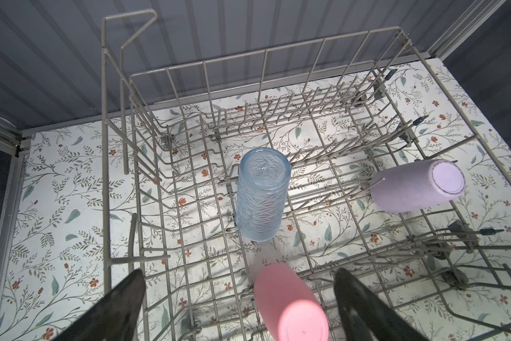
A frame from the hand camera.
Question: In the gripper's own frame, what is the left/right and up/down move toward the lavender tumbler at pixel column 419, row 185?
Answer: 26.7 centimeters right and 5.7 centimeters down

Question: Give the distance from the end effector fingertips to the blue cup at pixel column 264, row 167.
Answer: 16.0 centimeters

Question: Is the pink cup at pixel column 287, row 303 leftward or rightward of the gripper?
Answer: right

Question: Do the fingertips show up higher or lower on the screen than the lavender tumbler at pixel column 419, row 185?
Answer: lower

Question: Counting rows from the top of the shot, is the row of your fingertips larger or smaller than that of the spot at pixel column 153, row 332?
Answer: smaller

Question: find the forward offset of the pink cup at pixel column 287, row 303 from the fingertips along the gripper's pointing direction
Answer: 6.8 centimeters

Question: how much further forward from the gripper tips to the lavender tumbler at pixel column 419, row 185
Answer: 17.9 centimeters

